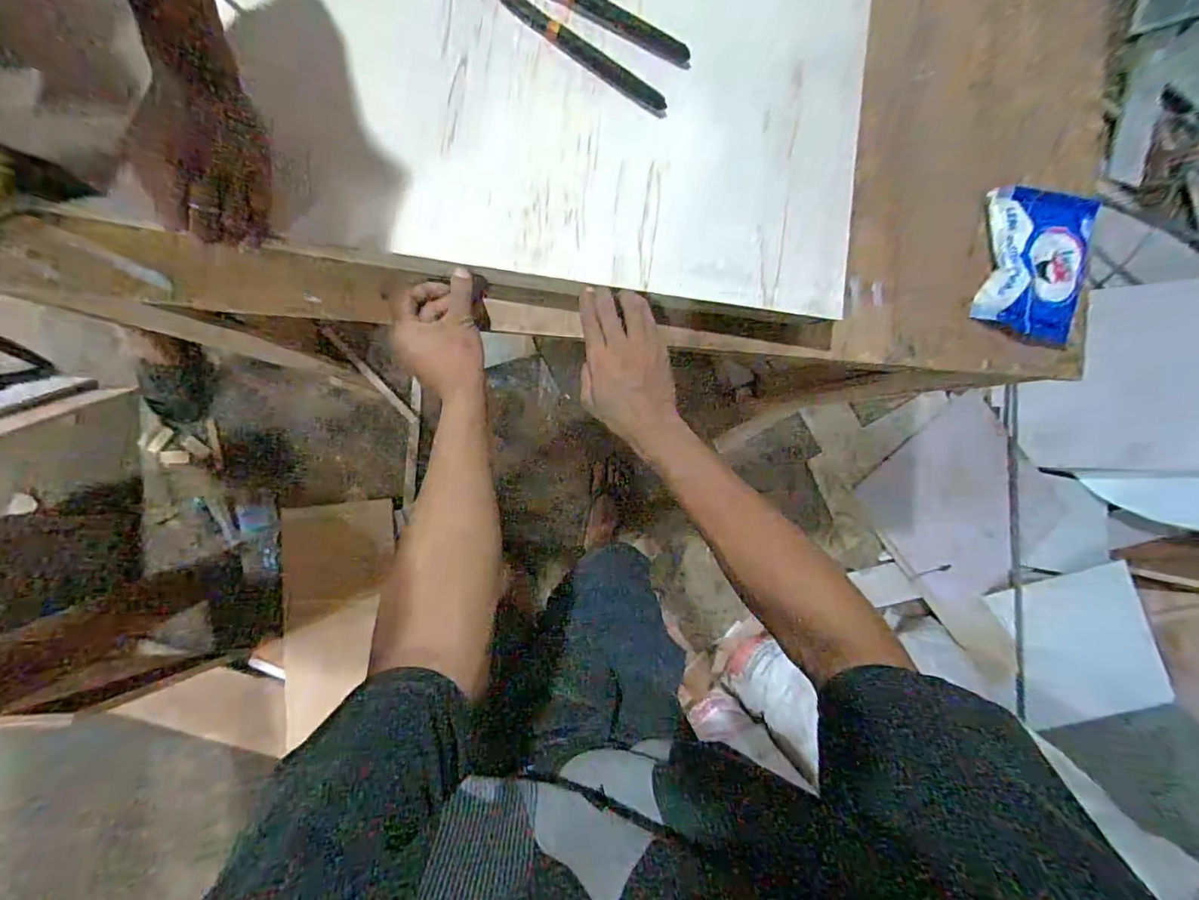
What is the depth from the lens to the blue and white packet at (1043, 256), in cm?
62.6
